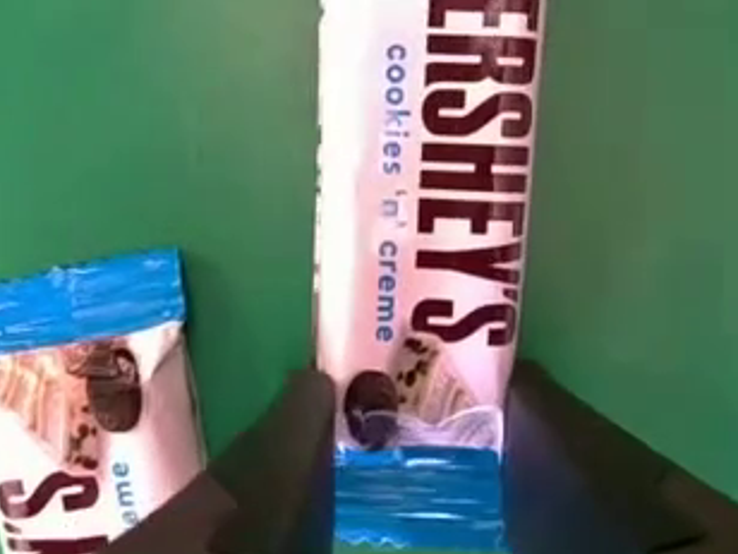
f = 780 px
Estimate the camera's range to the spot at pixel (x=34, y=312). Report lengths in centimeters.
About 9.9 cm from the camera.
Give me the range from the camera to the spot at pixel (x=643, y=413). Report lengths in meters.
Its depth is about 0.108 m.
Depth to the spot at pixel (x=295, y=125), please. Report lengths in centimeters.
It's 10.3 cm away.
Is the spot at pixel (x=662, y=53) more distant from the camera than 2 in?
yes
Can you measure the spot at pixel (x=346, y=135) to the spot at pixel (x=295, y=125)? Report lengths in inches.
The distance is about 0.5 in.
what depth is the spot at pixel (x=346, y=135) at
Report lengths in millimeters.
The camera is 93 mm from the spot at pixel (x=346, y=135).
